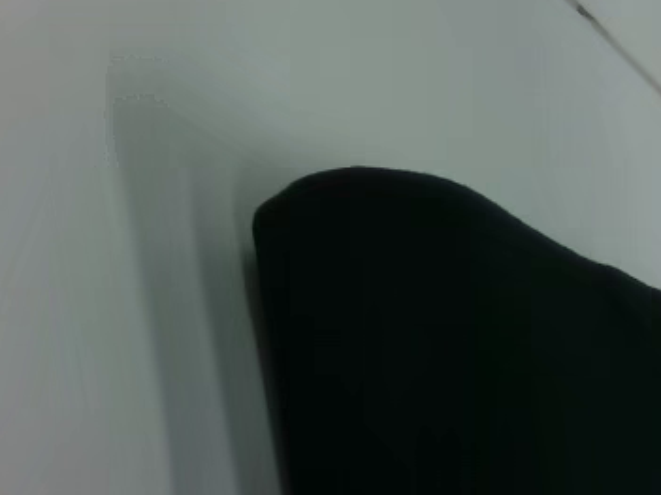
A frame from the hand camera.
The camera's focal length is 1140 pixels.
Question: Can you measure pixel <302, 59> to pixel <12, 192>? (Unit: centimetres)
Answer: 9.8 centimeters

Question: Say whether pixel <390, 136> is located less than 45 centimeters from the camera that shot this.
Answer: yes

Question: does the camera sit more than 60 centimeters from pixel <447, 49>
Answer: no

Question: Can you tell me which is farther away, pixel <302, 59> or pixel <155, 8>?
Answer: pixel <302, 59>

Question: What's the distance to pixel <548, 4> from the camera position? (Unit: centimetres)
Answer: 39.7 centimeters

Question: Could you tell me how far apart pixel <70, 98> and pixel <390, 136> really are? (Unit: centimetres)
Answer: 10.4 centimeters

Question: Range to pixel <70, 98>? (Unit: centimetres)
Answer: 18.6 centimeters

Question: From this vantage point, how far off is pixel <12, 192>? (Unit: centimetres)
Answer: 16.8 centimeters

